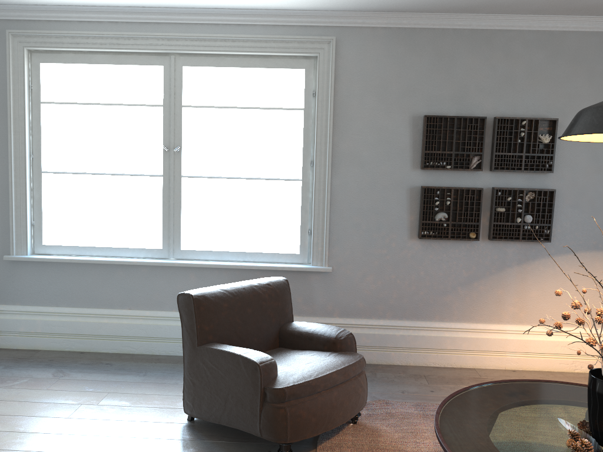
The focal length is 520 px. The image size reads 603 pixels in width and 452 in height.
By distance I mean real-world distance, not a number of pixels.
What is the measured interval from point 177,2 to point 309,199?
1774mm

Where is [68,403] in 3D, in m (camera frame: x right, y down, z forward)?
(-1.49, 1.15, 3.33)

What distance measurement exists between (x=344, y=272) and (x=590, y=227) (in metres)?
1.96

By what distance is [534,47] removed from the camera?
13.1ft

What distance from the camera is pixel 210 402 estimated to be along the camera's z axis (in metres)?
2.92

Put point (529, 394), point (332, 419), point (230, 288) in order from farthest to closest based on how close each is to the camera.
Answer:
point (230, 288) → point (332, 419) → point (529, 394)

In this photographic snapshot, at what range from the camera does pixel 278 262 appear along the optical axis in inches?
168

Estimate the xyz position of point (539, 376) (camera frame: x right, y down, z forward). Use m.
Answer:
(1.84, 1.19, 4.04)

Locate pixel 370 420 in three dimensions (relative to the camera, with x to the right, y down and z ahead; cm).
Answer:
(42, 121, 318)

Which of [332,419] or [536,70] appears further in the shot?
[536,70]

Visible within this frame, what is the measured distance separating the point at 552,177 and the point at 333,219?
173 centimetres

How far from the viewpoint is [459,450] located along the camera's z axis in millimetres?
1947

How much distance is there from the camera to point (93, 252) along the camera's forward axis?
169 inches

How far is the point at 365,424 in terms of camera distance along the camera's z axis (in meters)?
3.11

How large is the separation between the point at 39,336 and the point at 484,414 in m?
3.59

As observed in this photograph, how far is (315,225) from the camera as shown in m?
4.15

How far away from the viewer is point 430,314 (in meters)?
4.19

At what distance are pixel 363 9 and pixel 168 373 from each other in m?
3.07

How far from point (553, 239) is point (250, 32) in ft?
9.42

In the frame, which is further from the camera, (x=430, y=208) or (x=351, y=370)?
(x=430, y=208)

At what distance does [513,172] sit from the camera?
407 cm

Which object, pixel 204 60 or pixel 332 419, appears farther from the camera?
pixel 204 60

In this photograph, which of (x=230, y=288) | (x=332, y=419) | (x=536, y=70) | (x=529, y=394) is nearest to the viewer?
(x=529, y=394)
